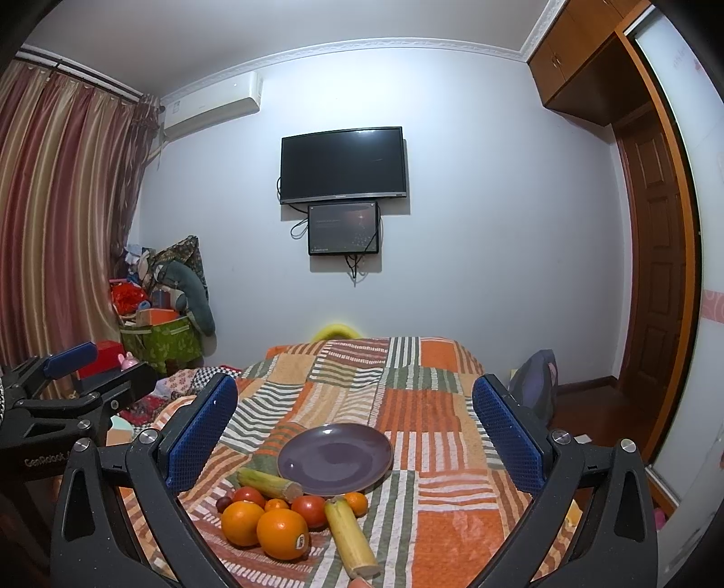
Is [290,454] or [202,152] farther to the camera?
[202,152]

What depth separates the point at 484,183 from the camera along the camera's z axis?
1406 millimetres

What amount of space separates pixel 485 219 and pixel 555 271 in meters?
0.575

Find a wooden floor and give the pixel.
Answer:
(583, 407)

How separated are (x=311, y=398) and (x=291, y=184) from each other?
1254mm

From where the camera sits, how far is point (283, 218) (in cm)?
159.4

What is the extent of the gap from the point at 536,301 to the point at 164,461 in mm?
1822

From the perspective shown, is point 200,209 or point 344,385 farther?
point 200,209

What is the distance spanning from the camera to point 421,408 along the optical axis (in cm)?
58.2

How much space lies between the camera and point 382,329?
160.4 cm

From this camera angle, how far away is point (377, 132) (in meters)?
1.384

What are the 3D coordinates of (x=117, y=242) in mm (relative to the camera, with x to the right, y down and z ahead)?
(-1752, -428, 1500)

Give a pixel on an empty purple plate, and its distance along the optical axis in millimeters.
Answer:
(335, 458), 423 millimeters

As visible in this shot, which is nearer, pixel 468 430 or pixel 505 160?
pixel 468 430

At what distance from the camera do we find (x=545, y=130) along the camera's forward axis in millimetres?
1275

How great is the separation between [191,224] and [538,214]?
89.93 inches

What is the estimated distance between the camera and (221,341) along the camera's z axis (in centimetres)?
175.9

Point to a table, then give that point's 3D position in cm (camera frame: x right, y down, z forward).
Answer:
(452,511), at (13.1, 27.9, 27.5)

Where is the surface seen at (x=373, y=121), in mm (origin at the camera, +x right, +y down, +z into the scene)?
(124, -1075, 1441)

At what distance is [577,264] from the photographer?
1.374 metres
